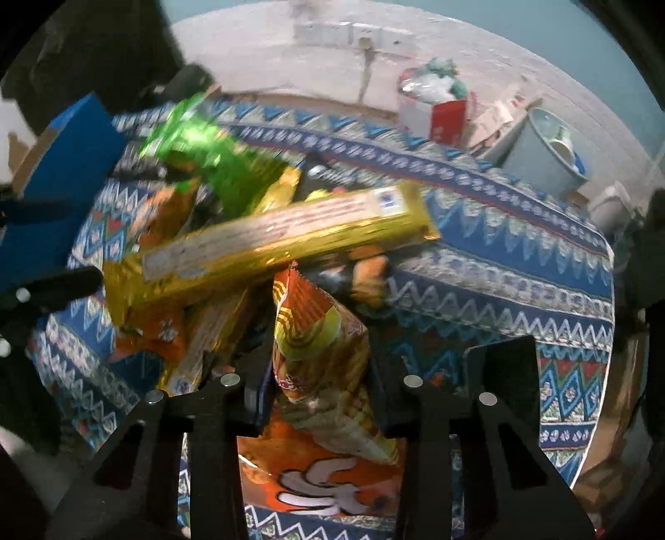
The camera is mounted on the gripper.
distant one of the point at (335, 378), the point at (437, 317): The point at (437, 317).
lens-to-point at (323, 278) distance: 16.2 centimetres.
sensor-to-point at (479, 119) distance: 52.3 centimetres.
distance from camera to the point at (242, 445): 10.0 centimetres.
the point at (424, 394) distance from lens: 6.7 centimetres.
